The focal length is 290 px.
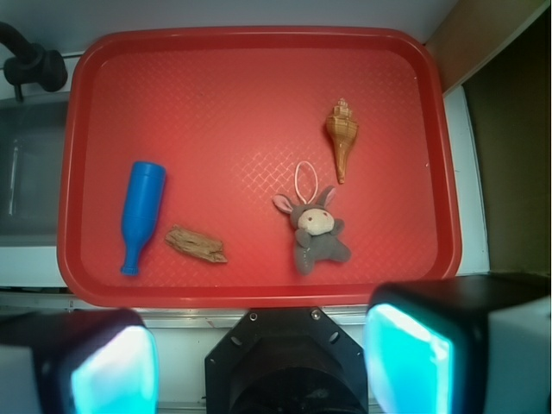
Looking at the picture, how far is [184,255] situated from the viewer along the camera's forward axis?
11.33 inches

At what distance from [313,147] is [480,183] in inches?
7.79

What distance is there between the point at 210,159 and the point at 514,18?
30.6cm

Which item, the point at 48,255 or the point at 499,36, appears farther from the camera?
the point at 48,255

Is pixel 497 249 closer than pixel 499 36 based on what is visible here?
No

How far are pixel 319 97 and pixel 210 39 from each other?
138 millimetres

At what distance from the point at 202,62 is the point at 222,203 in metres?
0.16

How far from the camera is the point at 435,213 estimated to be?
297mm

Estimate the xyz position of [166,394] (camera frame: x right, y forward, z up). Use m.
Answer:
(-0.098, 0.277, -0.186)

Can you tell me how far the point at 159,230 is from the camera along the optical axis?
0.955 ft

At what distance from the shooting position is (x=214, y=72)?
312mm

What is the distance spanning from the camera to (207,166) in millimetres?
300

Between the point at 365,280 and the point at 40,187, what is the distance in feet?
1.20

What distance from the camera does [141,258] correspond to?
28.7cm

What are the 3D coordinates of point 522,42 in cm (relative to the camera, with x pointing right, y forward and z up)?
(25.2, 23.7, 16.3)

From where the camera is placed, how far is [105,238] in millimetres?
291

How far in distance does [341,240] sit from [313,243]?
0.04 metres

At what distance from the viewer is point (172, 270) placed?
286 mm

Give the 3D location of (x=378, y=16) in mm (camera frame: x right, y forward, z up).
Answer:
(129, 300, 217)

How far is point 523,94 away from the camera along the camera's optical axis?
248 mm
